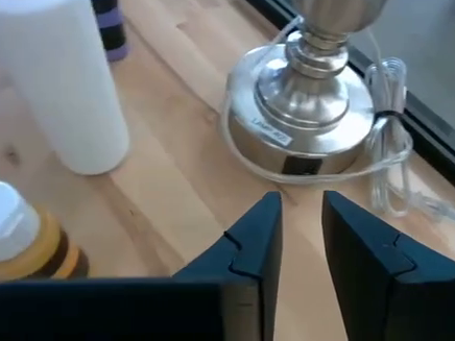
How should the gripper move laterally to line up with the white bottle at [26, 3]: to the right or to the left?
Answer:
left
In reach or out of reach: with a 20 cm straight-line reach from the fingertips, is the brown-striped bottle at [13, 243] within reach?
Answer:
yes
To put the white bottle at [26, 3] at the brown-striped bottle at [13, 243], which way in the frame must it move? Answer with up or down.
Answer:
down
